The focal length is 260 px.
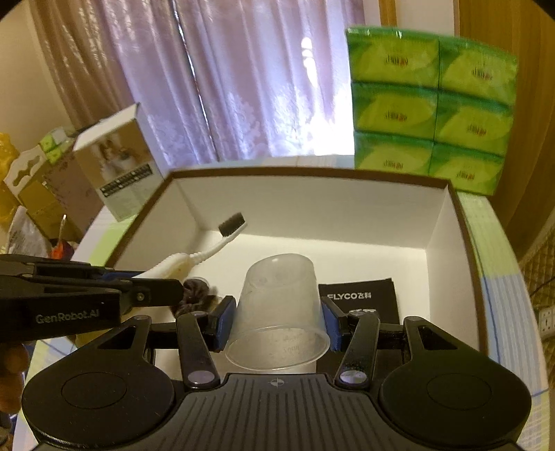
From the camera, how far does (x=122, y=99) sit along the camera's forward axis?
1106mm

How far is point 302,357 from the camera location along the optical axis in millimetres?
121

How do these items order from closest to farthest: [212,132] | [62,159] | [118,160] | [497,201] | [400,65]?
[400,65], [118,160], [497,201], [62,159], [212,132]

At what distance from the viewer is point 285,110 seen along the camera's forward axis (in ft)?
3.98

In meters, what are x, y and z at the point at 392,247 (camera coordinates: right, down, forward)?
(0.153, 0.010, 0.319)

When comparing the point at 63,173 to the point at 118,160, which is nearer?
the point at 118,160

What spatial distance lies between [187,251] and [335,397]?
0.35 metres

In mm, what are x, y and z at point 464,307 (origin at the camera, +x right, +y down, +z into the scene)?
(154, 55, 166)

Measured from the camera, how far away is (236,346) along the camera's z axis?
0.377 feet

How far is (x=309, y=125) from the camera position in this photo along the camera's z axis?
124.6 centimetres

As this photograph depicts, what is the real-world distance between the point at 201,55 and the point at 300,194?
3.811 ft

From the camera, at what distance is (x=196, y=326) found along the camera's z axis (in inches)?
3.33

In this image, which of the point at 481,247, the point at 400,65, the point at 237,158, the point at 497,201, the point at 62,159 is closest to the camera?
the point at 400,65

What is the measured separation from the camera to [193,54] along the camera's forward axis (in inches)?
38.30

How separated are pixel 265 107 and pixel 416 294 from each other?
123.3 cm

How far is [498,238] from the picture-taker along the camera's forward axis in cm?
29.0

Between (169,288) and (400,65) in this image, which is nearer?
(169,288)

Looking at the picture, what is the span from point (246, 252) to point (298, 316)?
0.25 metres

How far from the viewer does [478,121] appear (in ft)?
0.87

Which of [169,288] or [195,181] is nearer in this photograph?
[169,288]

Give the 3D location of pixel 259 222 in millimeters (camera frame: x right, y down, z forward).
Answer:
(-24, -24, 351)

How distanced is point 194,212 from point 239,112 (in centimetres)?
106.5

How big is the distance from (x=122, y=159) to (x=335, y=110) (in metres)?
1.07
